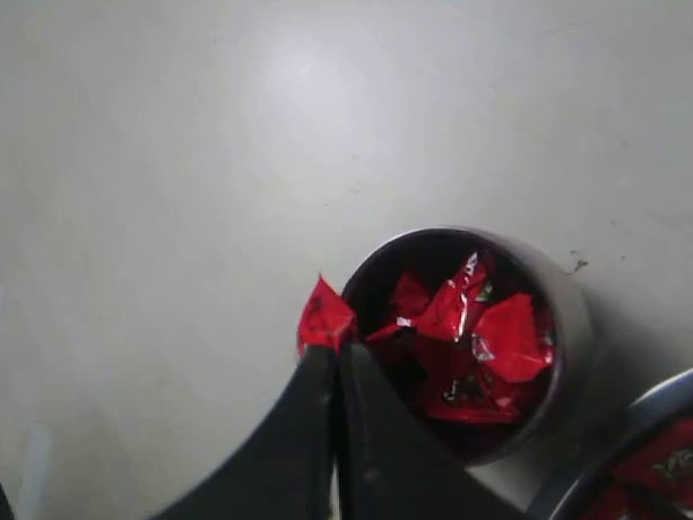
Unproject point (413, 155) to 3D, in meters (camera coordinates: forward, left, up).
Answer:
(0.256, -0.031, 0.048)

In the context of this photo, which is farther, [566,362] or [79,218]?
[79,218]

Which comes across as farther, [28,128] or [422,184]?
[28,128]

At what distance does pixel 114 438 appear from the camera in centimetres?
32.0

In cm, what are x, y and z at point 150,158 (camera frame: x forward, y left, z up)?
(33.7, 11.9, 6.2)

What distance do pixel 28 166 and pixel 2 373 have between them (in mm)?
143

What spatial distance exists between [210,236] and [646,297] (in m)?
0.211

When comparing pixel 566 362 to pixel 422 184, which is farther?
pixel 422 184

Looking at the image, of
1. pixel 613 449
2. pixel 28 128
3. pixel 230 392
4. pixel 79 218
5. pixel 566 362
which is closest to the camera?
pixel 566 362

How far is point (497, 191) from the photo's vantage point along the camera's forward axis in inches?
9.28

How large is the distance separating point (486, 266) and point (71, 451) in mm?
286

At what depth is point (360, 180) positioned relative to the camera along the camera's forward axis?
26.7cm

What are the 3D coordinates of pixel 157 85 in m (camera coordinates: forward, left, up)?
(0.343, 0.117, 0.109)

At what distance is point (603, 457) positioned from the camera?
0.571ft

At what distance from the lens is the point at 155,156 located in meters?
0.335

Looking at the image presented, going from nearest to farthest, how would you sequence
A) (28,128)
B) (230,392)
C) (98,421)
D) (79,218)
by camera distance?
(230,392) < (98,421) < (79,218) < (28,128)

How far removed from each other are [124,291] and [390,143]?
7.20 inches

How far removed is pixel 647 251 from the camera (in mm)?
208

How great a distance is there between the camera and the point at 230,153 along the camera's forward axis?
1.010 feet

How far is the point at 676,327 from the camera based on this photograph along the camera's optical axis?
0.658 feet

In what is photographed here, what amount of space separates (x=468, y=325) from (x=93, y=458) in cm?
25.7

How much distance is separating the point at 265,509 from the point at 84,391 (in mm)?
315

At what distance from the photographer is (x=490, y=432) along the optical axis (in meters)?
0.175
